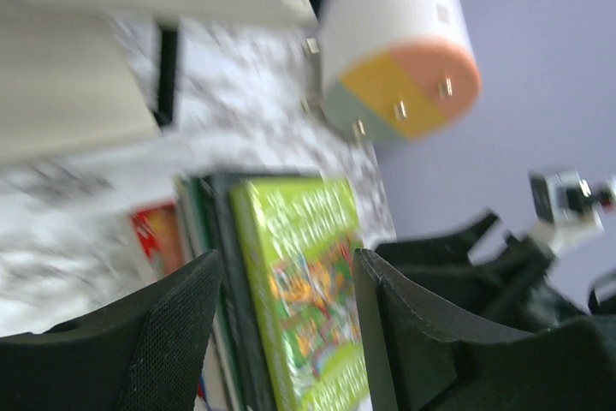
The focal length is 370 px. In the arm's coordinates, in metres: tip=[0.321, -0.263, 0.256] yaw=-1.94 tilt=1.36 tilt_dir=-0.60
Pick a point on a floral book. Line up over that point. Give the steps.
Floral book: at (297, 220)
Going straight down, the gripper lands at: (70, 310)
Offset right in the picture: about 0.110 m
Offset up in the picture: about 0.070 m
Picture right, in the arm's axes = (cos(yaw), sin(yaw)) = (cos(-1.94), sin(-1.94)) = (-0.361, -0.933)
Picture up, in the arm's axes = (-sin(yaw), cos(yaw)) = (0.933, -0.361)
Move = offset right * picture right + offset up * picture up = 0.110 * (-0.361, -0.933) + 0.070 * (0.933, -0.361) = (0.026, -0.128) m
New position = tip + move = (0.321, -0.263) + (0.026, -0.128) = (0.347, -0.391) m
Distance to move = sqrt(0.026^2 + (-0.128)^2) = 0.131 m
Lined up already (within 0.02 m)? 0.131 >= 0.02, so no
